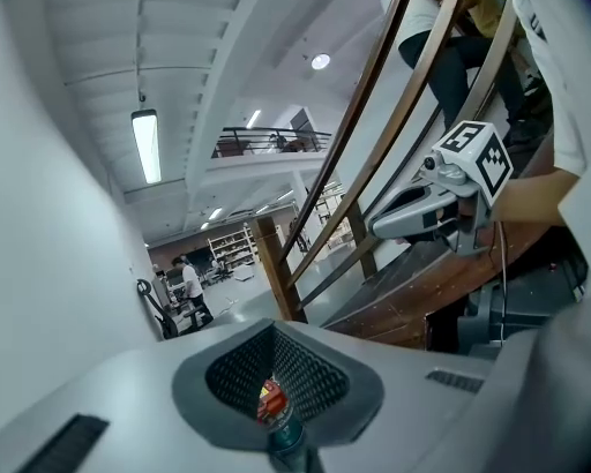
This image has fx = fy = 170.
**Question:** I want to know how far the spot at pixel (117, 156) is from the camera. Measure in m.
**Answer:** The camera is 1.25 m from the spot at pixel (117, 156).

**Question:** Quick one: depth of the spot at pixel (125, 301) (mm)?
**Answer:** Roughly 975 mm.

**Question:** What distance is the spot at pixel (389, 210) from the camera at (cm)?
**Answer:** The depth is 23 cm.

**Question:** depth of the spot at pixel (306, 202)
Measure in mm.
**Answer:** 969 mm.

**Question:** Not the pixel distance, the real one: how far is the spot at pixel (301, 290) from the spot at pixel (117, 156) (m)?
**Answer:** Close to 3.45 m.

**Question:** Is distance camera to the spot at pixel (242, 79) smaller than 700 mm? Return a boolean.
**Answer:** False

